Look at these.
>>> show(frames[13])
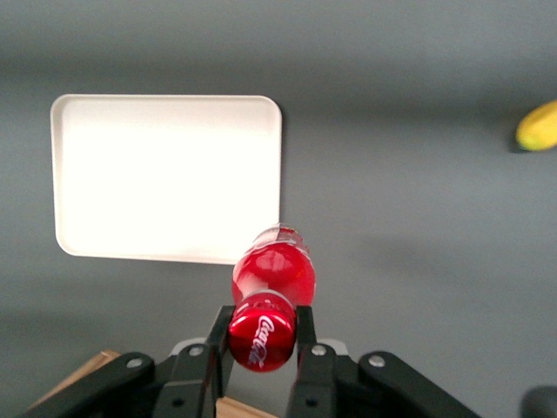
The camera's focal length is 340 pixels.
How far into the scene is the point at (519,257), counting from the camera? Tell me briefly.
That's 0.520 meters.
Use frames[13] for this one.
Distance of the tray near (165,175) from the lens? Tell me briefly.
It's roughly 0.549 meters from the lens.
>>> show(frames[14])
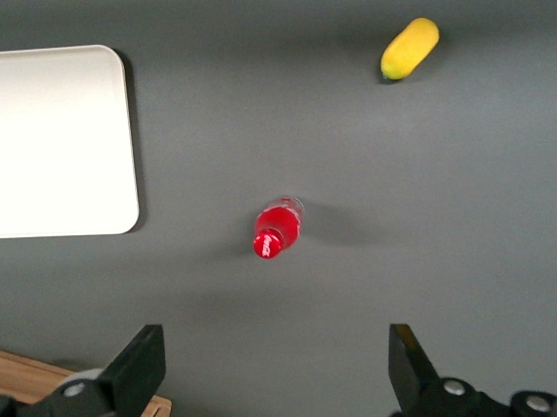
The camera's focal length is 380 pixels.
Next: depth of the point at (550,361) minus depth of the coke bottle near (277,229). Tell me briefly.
Around 0.150 meters deeper.
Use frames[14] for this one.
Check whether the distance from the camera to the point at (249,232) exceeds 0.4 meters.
yes
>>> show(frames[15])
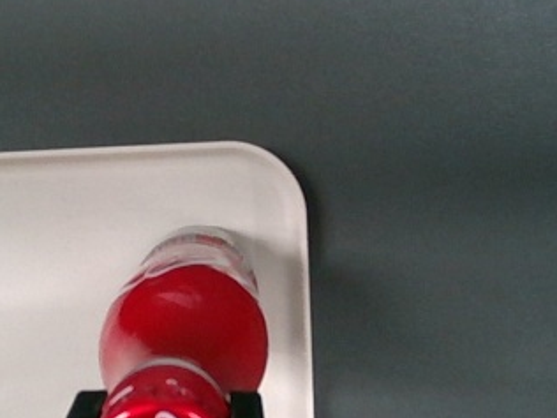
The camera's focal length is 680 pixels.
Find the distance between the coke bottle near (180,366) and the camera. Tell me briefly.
Approximately 0.139 meters.
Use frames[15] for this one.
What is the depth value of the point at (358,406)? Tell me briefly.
Close to 0.317 meters.
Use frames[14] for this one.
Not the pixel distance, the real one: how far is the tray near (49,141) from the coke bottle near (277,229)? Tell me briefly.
0.394 meters
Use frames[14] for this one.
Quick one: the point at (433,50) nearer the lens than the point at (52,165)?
yes
